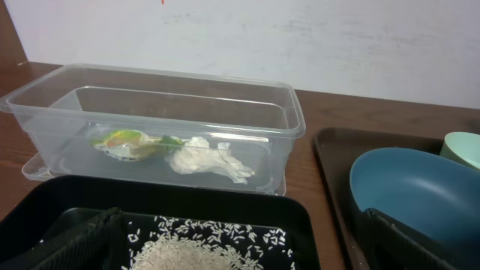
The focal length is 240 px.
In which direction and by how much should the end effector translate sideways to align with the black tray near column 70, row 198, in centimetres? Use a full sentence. The side offset from the fingertips to the black tray near column 70, row 198 works out to 18.0cm to the left.
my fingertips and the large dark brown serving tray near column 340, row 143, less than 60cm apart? Yes.
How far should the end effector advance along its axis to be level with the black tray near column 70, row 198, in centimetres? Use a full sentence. For the fingertips to be even with the black tray near column 70, row 198, the arm must advance 12.8cm.
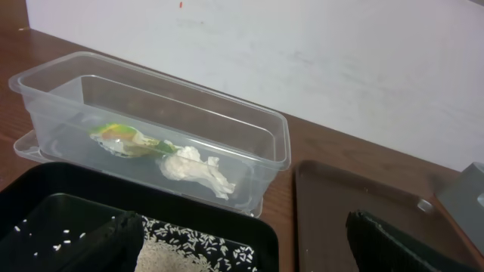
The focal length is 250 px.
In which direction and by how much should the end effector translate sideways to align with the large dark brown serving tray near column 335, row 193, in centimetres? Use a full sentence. The side offset from the fingertips to the large dark brown serving tray near column 335, row 193 works out to 15.8cm to the right.
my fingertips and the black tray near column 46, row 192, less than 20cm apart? No.
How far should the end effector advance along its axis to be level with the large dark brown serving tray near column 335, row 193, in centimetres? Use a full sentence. For the fingertips to be even with the large dark brown serving tray near column 335, row 193, the arm must advance 26.7cm.
